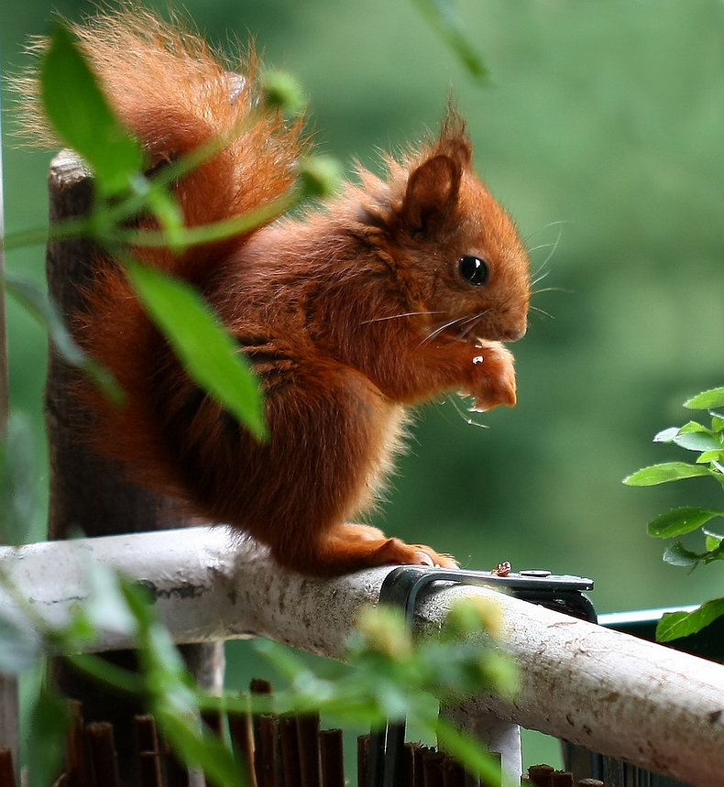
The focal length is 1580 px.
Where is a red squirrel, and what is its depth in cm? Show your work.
Pixel: (299, 309)
Edges: (184, 29), (386, 561)
Span in pixels = √((386 − 184)² + (561 − 29)²) = 569 px
Physical span ≈ 18.5 cm
Distance from the camera = focal length × physical span / span in pixels = 1580 × 18.5 / 569 = 51.4 cm
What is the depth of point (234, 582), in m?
0.540
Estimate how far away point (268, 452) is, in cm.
48.8
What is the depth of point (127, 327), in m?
0.501
